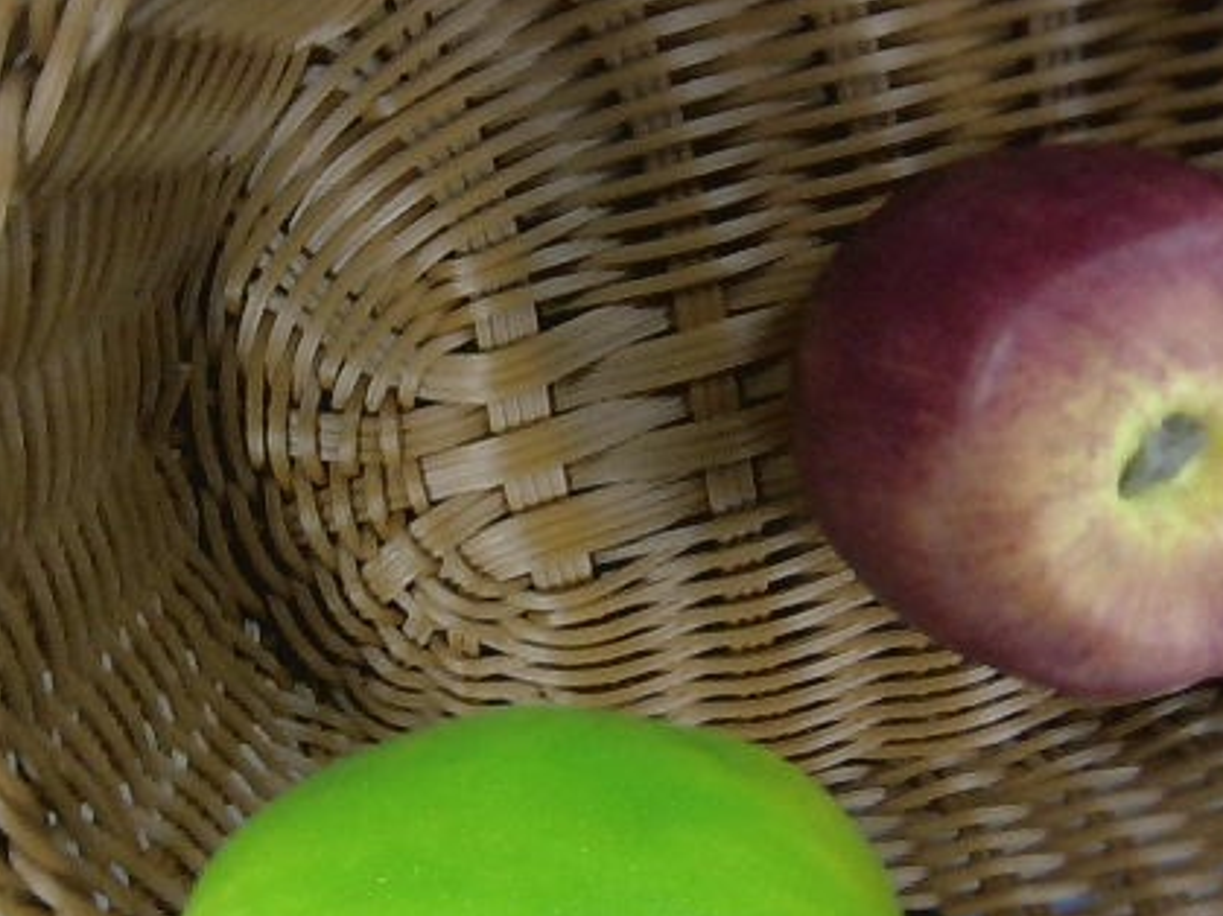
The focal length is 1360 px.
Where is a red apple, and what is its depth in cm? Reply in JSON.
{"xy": [1072, 360], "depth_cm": 16.9}
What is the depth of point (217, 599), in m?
0.241
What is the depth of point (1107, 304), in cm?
16.8
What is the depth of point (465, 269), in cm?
22.8
